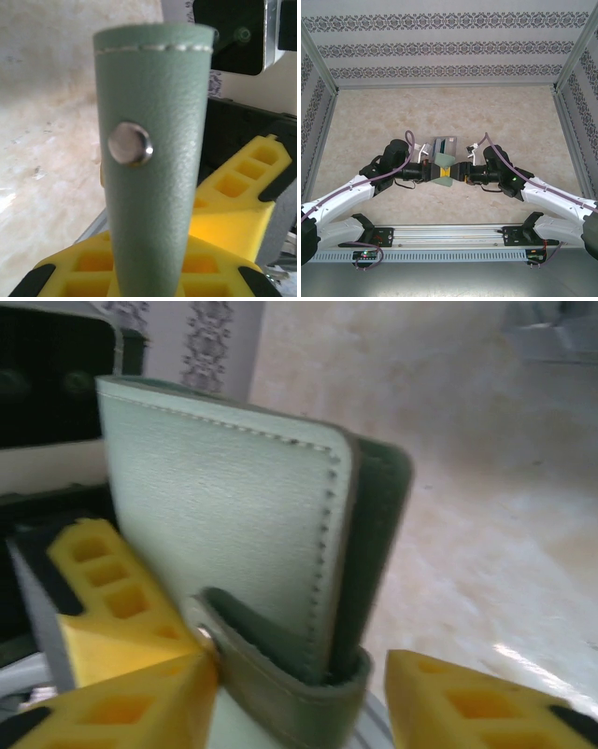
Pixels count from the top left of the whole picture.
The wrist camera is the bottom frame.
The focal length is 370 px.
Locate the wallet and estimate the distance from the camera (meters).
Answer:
(223, 535), 0.080 meters

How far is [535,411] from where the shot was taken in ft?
0.67

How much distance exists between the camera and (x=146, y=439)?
3.29 inches

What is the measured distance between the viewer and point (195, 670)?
78 millimetres

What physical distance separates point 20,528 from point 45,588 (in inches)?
1.39

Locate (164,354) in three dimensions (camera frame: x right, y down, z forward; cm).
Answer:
(-22.1, -28.7, 60.0)

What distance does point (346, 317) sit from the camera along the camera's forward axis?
380 mm

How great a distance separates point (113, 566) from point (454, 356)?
257 mm

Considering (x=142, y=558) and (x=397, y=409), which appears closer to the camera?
(x=142, y=558)

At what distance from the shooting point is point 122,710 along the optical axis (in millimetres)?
72

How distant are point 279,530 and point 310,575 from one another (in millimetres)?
10

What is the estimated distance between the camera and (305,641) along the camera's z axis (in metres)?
0.07

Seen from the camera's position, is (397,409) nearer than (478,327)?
No

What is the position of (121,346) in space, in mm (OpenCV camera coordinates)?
(-58, -59, 118)

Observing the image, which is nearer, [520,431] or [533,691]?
[533,691]

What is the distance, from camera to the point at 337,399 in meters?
0.38

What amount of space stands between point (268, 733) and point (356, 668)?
0.03 meters

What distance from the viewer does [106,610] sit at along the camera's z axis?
93 mm
